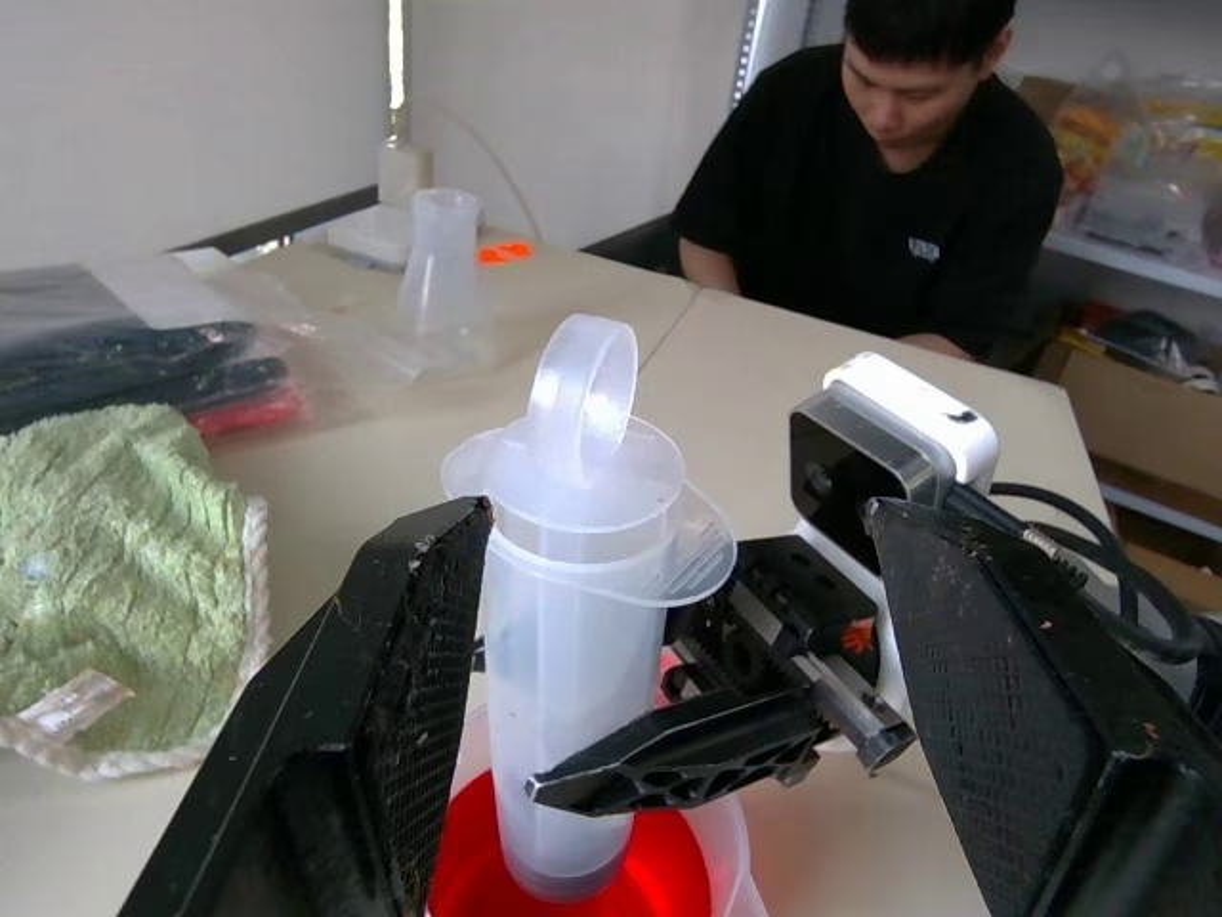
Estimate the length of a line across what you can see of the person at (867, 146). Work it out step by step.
Actual size ≈ 43.2 cm
Opposite edges: (734, 109), (1058, 199)
Size in pixels = √((1058 − 734)² + (199 − 109)²) = 336 px
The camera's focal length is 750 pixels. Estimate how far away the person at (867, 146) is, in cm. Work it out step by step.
Depth = focal length × actual size / size in pixels = 750 × 43.2 / 336 = 96.4 cm
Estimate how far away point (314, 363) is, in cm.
50.0
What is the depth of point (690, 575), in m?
0.157
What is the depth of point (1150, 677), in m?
0.063
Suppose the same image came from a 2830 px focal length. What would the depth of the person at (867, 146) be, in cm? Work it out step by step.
Depth = focal length × actual size / size in pixels = 2830 × 43.2 / 336 = 363.9 cm
